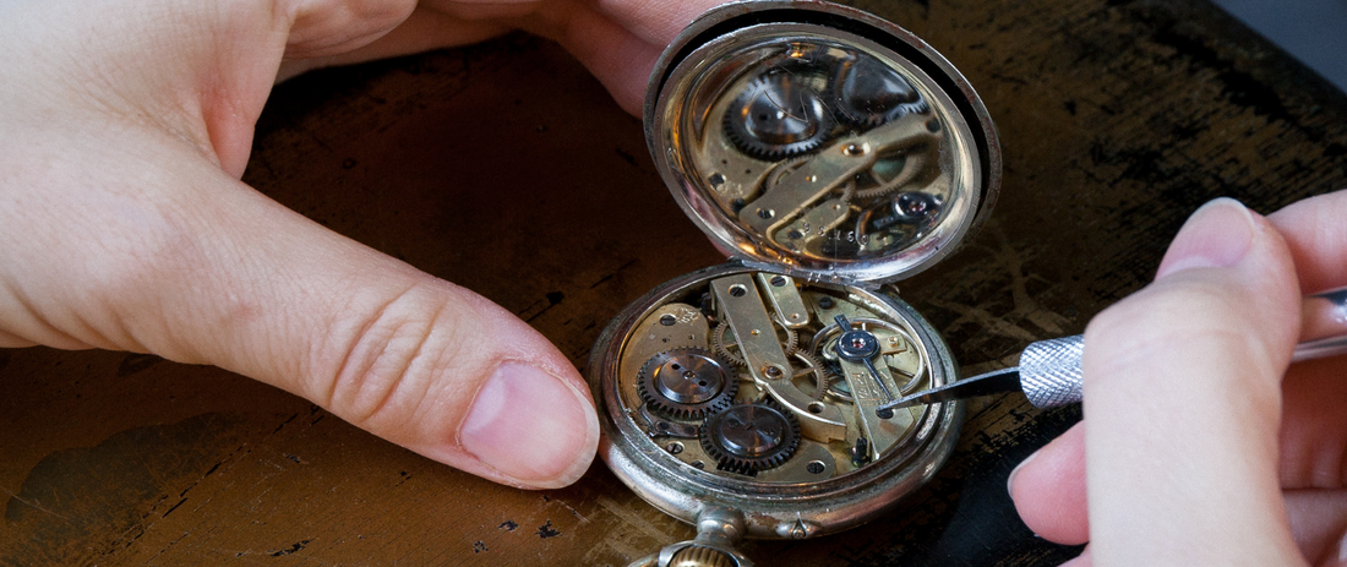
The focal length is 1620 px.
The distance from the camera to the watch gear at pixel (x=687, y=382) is 19 centimetres.
